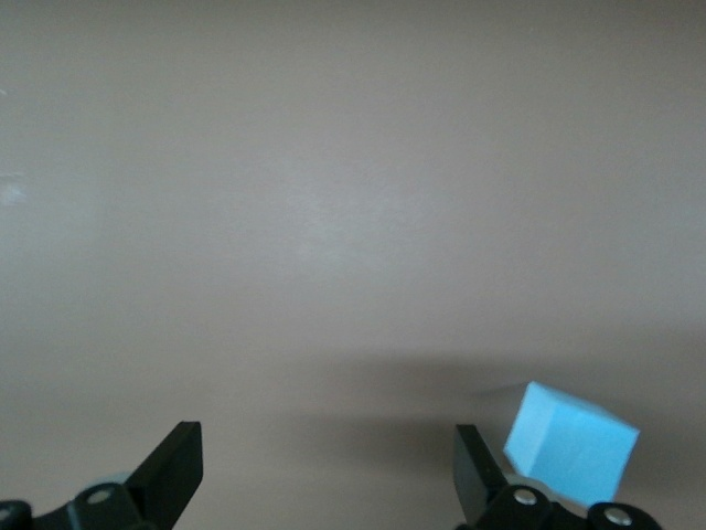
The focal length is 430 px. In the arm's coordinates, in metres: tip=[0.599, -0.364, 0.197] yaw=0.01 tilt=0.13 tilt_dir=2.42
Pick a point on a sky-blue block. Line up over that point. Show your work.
Sky-blue block: at (567, 444)
Going straight down, the gripper lands at: (368, 342)
Error right in the image: about 0.132 m
Error up in the image: about -0.051 m
Image right, in the arm's axes = (cos(yaw), sin(yaw)) = (cos(0.01), sin(0.01)) = (1.000, 0.010)
Image up, in the arm's axes = (-sin(yaw), cos(yaw)) = (-0.010, 1.000)
Move = error right * image right + error up * image up = 0.132 * (1.000, 0.010) + (-0.051) * (-0.010, 1.000) = (0.133, -0.050) m
Goal = tip + move = (0.599, -0.364) + (0.133, -0.050) = (0.732, -0.414) m
Distance to move = sqrt(0.133^2 + (-0.050)^2) = 0.142 m
Lined up to begin with (within 0.02 m)? 0.142 >= 0.02, so no
